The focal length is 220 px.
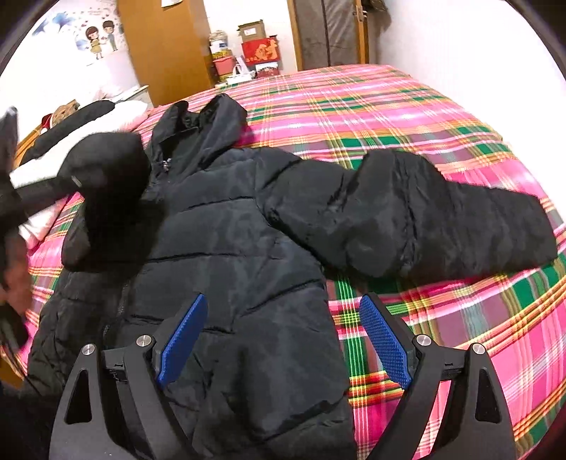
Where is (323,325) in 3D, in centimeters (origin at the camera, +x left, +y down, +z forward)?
(-3.2, 6.7, 15.4)

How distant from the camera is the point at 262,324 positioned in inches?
6.33

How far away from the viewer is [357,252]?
6.92 inches

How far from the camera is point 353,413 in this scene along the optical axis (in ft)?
0.420

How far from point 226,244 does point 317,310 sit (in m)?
0.118

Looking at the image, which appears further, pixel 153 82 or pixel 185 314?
pixel 153 82

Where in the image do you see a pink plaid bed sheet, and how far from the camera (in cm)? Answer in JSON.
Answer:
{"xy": [406, 117], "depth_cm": 38.5}

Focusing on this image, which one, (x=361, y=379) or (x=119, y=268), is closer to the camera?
(x=361, y=379)

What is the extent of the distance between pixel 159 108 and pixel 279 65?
172.2 cm

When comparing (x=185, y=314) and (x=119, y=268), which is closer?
(x=185, y=314)

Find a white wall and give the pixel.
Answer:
(460,42)

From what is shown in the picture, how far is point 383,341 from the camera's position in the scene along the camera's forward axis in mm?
82

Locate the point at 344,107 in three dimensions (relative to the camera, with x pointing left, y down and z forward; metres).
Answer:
(-0.164, -0.340, 0.475)

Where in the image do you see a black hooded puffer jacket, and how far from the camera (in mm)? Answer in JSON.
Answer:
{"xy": [229, 248], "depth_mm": 221}

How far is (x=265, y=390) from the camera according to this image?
12.6 cm

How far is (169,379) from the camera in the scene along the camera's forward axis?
0.060 metres

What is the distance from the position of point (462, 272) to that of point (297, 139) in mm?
359

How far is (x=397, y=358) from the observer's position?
0.067 meters

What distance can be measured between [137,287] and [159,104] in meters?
2.508

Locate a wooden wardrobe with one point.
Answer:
[166, 46]

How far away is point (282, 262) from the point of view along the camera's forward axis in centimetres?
19.8
